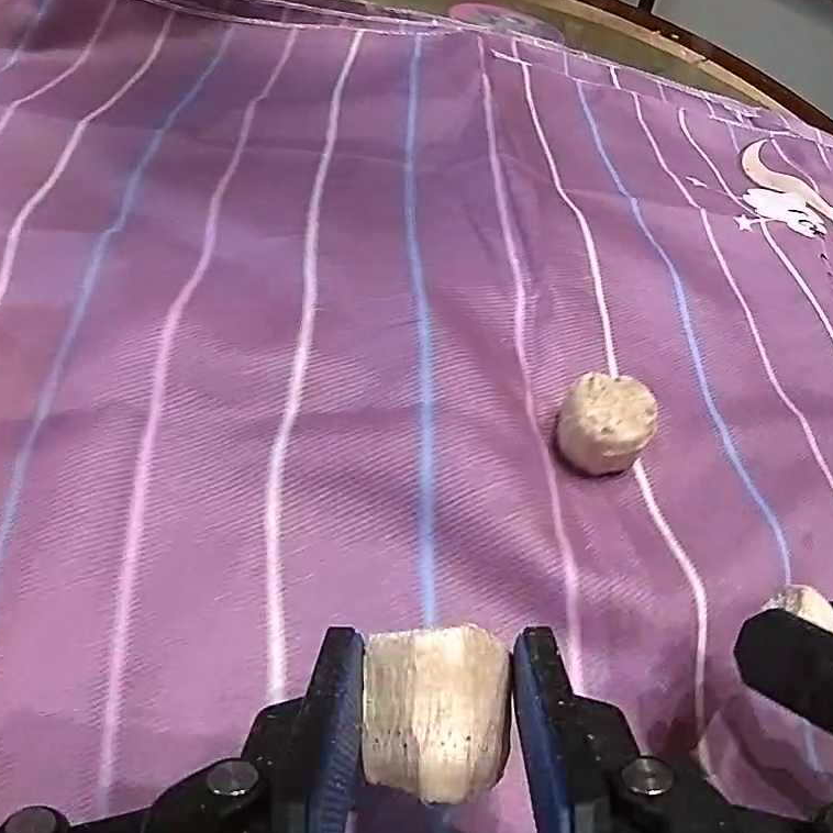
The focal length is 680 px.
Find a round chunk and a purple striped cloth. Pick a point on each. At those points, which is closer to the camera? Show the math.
Round chunk: at (604, 429), depth ≈ 21.2 cm
Purple striped cloth: at (311, 259), depth ≈ 25.6 cm
Compare the depths: 21.2 < 25.6
Answer: round chunk
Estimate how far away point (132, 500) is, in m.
0.19
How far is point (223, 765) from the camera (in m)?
0.08
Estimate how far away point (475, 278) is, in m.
0.27
